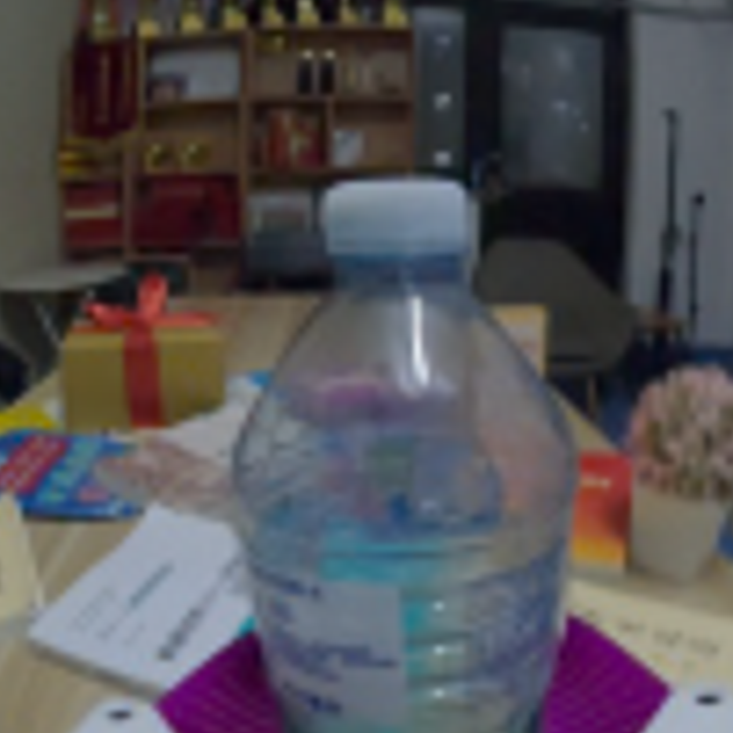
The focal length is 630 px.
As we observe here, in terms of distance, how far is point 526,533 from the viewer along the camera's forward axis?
0.086 m

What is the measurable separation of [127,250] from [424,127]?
169.0cm

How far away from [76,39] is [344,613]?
3662mm

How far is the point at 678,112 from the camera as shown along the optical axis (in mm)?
3040

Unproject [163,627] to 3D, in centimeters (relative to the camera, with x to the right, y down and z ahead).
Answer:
(-13.9, 17.5, 38.6)

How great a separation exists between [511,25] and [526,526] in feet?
11.828

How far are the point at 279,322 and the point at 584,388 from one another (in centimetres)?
195.0

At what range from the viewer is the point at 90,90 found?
2.850 meters

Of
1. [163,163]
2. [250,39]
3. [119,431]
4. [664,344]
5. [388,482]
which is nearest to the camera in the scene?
[388,482]

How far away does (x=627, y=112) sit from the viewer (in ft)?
10.430

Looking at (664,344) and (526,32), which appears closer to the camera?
(526,32)

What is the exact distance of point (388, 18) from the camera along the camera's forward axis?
2.832 meters

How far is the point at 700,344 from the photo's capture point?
3554mm

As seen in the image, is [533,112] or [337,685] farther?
[533,112]

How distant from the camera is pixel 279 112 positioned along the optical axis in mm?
2951

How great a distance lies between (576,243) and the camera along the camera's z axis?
11.177 feet

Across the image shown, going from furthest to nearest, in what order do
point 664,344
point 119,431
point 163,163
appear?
point 664,344, point 163,163, point 119,431

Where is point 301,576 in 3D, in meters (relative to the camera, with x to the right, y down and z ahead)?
(-0.010, 0.029, 0.086)

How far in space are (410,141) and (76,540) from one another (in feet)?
9.550

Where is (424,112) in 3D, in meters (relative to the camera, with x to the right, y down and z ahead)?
(0.293, -1.355, 3.187)

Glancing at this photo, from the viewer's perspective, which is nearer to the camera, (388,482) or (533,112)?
(388,482)

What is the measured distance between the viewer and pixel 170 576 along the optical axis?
0.444 meters

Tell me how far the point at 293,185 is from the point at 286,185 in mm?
37
